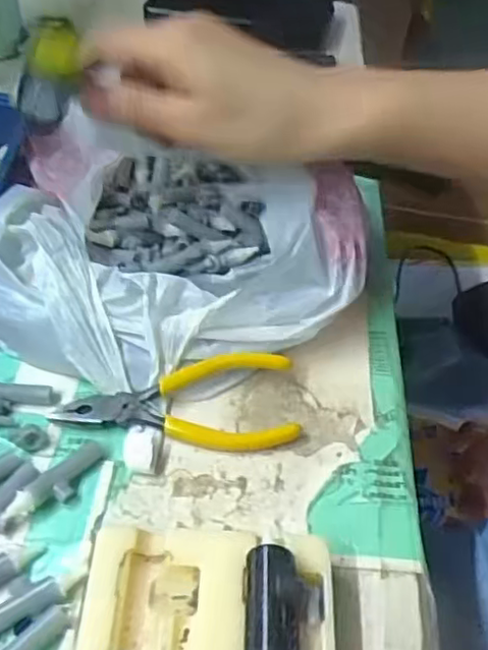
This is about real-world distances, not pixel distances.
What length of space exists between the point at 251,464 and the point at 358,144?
155 millimetres

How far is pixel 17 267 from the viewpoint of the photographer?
1.085 ft

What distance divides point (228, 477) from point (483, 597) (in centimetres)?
14.4

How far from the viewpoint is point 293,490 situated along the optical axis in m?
0.293

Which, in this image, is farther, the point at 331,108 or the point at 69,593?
the point at 331,108

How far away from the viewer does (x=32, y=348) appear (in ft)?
1.080

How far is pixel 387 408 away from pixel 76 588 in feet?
0.538

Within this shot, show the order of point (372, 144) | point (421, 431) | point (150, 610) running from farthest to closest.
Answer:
point (421, 431)
point (372, 144)
point (150, 610)

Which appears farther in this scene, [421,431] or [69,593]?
[421,431]

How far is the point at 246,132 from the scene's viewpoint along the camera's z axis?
0.986 ft

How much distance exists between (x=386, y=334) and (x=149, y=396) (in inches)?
5.21

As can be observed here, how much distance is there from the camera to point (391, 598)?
10.37 inches

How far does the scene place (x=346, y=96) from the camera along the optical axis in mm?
302

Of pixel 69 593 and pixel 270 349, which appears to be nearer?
pixel 69 593

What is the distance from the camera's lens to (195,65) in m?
0.294

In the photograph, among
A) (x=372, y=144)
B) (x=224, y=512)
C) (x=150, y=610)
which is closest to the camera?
(x=150, y=610)

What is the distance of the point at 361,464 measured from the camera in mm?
302

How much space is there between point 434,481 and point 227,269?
1.565 ft

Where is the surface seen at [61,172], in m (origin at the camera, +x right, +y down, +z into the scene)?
(-0.108, -0.090, 0.398)

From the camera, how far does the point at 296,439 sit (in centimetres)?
31.0

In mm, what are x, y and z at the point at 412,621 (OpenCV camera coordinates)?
(66, 116, 259)

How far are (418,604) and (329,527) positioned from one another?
46mm

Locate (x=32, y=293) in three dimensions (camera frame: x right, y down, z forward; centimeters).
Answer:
(-10.2, -1.5, 32.1)
